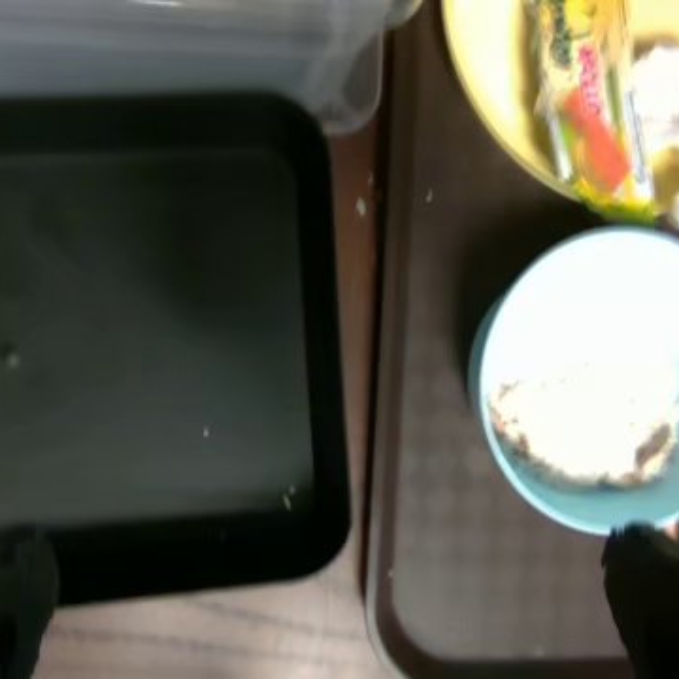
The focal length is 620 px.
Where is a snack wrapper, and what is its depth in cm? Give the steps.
Position in the image: (583, 40)
Edge pixels: (540, 116), (632, 103)
Apparent size = √((632 - 540)² + (116 - 103)²) = 93 px
Physical size ≈ 3.9 cm
Distance = focal length · physical size / apparent size = 620 · 3.9 / 93 = 26.0 cm
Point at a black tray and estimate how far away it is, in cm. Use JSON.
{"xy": [31, 332], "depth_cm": 25.5}
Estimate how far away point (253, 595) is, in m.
0.271
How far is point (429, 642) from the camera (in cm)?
28.0
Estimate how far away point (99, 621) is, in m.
0.263
